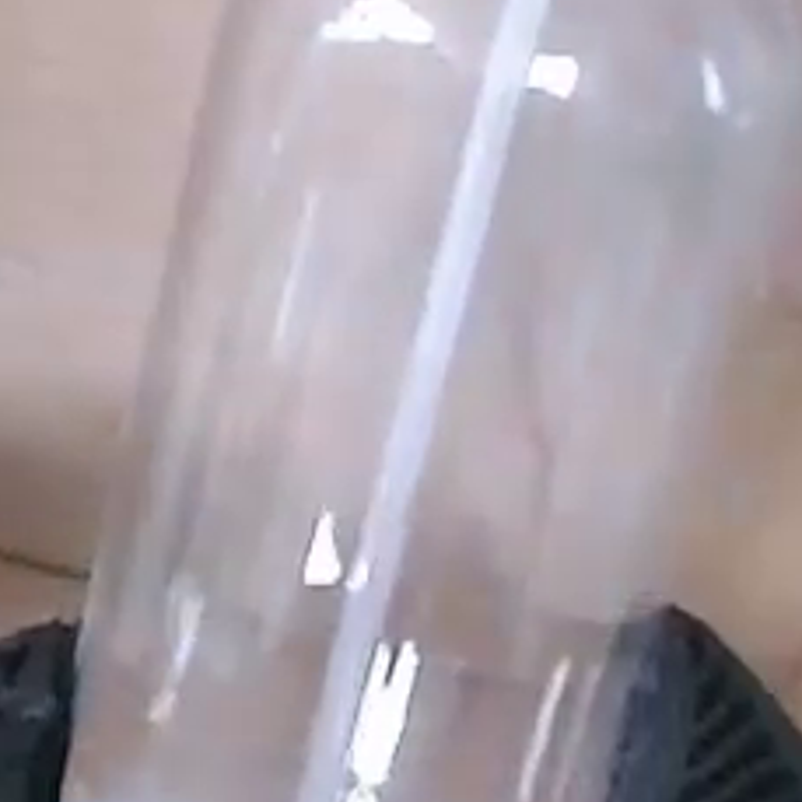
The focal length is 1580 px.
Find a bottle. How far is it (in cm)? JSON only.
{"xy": [502, 82], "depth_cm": 11.6}
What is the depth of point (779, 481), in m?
0.195
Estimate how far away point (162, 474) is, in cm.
12.8
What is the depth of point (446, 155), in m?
0.117
